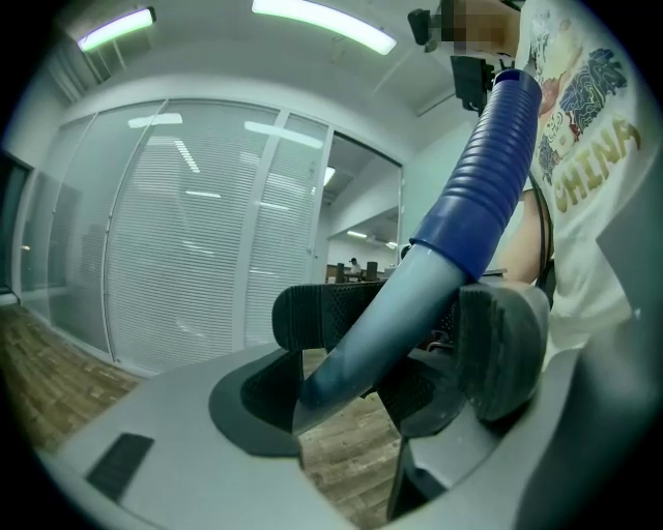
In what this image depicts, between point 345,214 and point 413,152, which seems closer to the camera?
point 413,152

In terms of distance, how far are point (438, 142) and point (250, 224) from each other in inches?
72.74

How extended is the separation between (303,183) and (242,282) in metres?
0.90

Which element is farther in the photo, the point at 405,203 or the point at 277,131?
the point at 405,203

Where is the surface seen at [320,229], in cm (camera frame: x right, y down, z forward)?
(-51.8, -116.2, 512.0)

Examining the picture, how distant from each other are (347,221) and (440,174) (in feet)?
9.75

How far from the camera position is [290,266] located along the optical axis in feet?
3.80

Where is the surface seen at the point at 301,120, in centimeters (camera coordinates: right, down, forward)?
(-32.3, -135.7, 114.7)

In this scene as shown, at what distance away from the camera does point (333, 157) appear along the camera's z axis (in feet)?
10.25

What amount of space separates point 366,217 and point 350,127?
196.2 cm

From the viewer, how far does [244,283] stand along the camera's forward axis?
3.349 ft

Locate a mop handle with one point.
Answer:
[435, 260]

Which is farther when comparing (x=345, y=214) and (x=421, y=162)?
(x=345, y=214)

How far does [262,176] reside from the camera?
3.432ft

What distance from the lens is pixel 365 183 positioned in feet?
10.80

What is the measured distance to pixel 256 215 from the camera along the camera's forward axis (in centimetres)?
104.4

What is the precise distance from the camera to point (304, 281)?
47.17 inches

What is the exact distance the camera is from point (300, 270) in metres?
1.19
